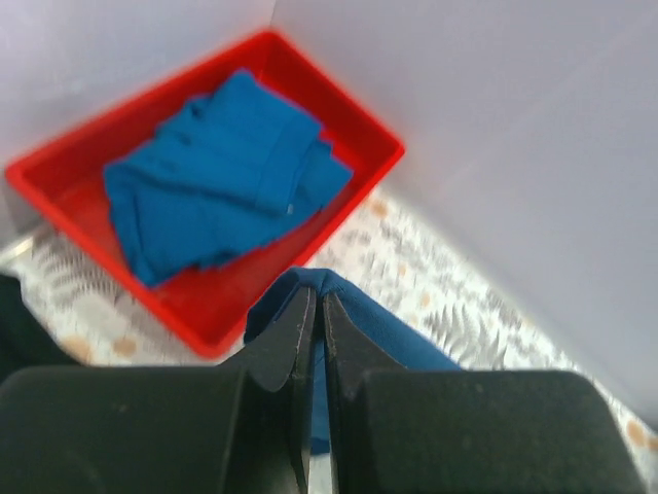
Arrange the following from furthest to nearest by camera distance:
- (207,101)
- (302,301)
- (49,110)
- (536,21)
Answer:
(207,101) → (536,21) → (49,110) → (302,301)

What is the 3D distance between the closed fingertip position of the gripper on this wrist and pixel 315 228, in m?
0.439

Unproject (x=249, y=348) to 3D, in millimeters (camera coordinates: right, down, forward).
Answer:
(-16, 22, 90)

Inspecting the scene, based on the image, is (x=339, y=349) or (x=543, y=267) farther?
(x=543, y=267)

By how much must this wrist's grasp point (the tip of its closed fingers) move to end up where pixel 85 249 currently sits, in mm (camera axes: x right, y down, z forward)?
(-233, -19, 249)

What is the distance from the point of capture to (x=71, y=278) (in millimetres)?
450

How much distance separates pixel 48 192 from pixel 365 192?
0.385 meters

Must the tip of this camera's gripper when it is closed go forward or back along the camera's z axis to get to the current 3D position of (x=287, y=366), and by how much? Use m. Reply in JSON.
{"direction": "back", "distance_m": 0.069}

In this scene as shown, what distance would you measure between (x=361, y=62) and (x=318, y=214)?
22.9cm

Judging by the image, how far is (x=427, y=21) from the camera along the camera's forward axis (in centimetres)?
49.6

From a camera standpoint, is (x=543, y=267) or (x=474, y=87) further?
(x=543, y=267)

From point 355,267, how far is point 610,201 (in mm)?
343

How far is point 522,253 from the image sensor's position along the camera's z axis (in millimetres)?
637

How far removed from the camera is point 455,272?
0.665m

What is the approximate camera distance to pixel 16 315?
0.400 m

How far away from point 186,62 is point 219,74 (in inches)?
2.28

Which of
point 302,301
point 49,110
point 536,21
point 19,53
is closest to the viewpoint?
point 302,301

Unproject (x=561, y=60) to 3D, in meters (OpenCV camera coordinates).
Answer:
(0.269, -0.212, 0.444)

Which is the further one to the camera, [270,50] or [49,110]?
[270,50]

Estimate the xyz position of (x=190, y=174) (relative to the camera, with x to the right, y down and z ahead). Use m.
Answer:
(-0.161, -0.094, 0.498)

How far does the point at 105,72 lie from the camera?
1.391 feet

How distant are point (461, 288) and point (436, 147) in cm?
22.8

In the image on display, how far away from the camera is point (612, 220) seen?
52.6 cm

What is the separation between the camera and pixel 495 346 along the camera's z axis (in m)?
0.632

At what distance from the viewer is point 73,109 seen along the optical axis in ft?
1.390

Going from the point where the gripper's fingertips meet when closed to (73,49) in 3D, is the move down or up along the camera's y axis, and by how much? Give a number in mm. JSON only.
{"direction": "up", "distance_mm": 206}

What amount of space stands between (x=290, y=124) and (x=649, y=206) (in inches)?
18.50
